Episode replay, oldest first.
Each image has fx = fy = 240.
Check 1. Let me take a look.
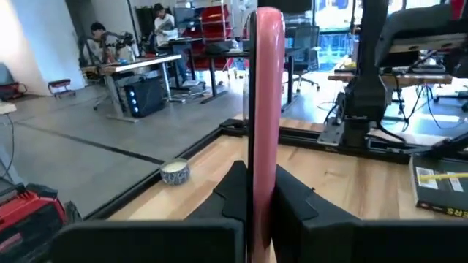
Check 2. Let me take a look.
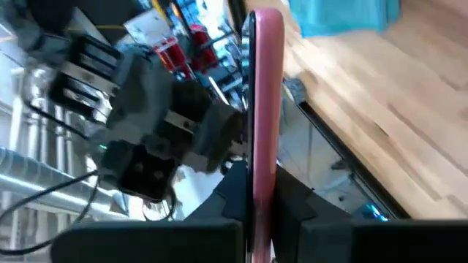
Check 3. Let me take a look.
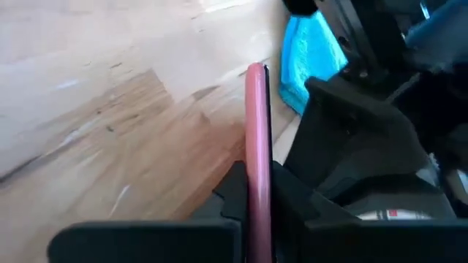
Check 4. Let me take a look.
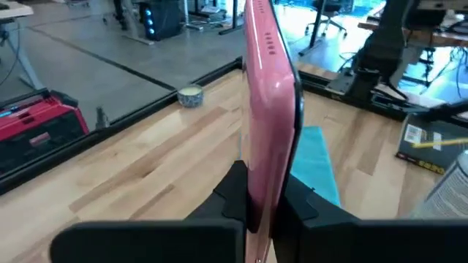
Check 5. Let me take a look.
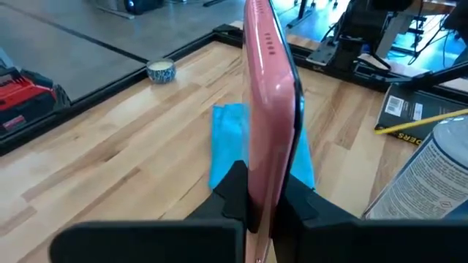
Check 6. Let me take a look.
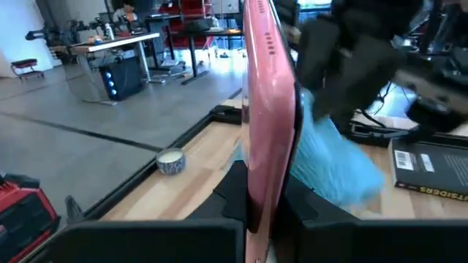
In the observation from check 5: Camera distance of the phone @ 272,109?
Its depth is about 5.5 cm.

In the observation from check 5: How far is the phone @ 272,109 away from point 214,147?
Approximately 32.7 cm.

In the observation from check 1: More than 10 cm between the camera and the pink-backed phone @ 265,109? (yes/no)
no

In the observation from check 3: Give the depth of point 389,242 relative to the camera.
It's about 3.5 cm away.

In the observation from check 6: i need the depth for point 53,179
The depth is 198.3 cm.

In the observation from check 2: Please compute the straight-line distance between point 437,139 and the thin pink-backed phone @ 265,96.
Around 29.0 cm, point to point.

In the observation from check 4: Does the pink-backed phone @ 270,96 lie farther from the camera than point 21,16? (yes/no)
no

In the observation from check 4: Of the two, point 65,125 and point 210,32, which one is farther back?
Point 210,32, I'd say.

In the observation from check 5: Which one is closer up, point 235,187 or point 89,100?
I'd say point 235,187.

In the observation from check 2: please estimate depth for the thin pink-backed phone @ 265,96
Its depth is about 7.0 cm.

